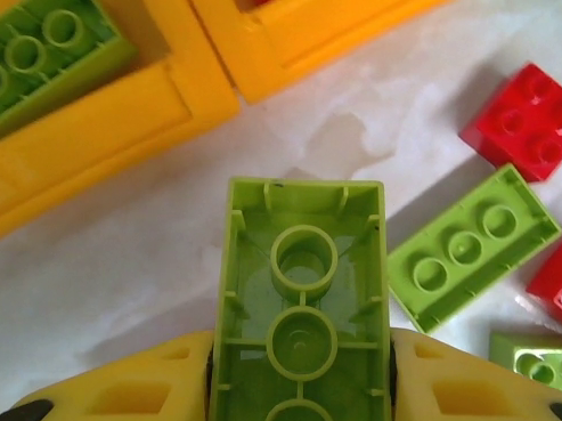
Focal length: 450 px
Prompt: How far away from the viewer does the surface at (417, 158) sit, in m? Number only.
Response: 0.174

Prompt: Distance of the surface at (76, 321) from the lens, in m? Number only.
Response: 0.180

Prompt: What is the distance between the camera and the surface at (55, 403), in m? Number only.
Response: 0.065

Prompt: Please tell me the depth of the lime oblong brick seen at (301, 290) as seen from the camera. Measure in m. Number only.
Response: 0.085

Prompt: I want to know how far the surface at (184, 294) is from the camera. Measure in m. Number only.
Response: 0.178

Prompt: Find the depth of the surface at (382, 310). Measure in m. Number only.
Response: 0.085

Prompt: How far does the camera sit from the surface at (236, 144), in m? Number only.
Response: 0.177

